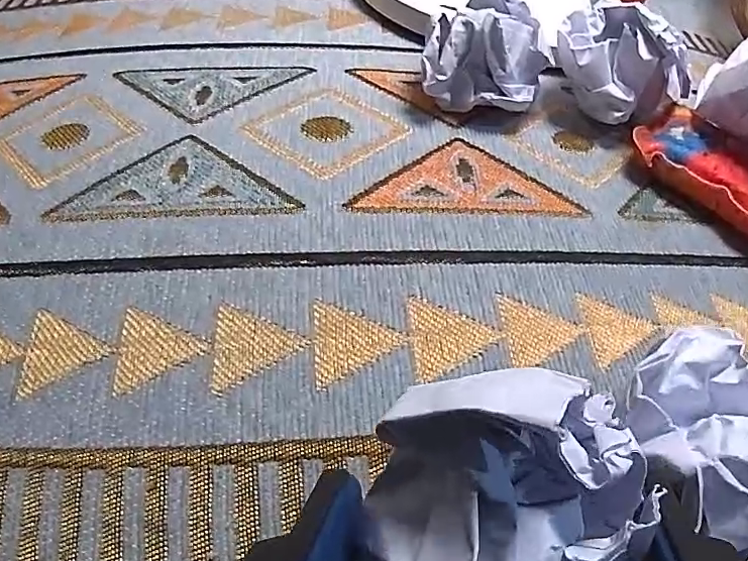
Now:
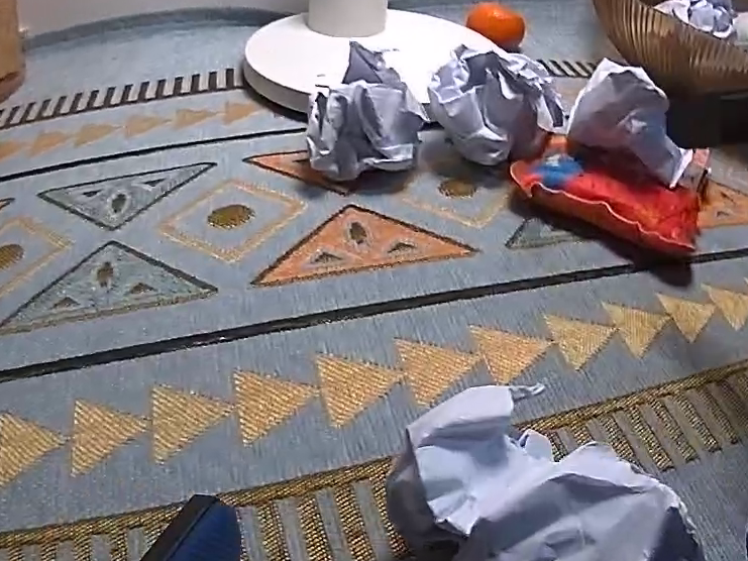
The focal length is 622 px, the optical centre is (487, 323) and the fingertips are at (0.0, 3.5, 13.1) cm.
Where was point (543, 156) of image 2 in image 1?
[666, 126]
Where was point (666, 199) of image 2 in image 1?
out of view
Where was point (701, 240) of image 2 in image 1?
out of view
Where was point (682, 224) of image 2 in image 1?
out of view
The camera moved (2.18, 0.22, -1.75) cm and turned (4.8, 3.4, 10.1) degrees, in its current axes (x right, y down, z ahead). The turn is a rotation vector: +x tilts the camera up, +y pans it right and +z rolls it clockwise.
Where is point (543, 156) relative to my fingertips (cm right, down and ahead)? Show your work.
Match in image 1: (666, 126)
Lens distortion: too large to triangulate
Estimated depth ~ 28.0 cm
Right of the camera ~ 2.6 cm
Down from the camera ~ -7.7 cm
Offset = (right, down, depth) - fingertips = (2.6, -7.7, 28.0) - (0.0, 3.5, 13.1) = (2.6, -11.2, 14.9) cm
Is that point where the fingertips would close? no
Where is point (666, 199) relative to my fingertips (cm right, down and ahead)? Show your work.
Match in image 1: out of view, so can't triangulate
Estimated depth ~ 26.5 cm
Right of the camera ~ 8.0 cm
Down from the camera ~ -5.6 cm
Offset = (right, down, depth) - fingertips = (8.0, -5.6, 26.5) - (0.0, 3.5, 13.1) = (8.0, -9.1, 13.4) cm
Is that point where the fingertips would close? no
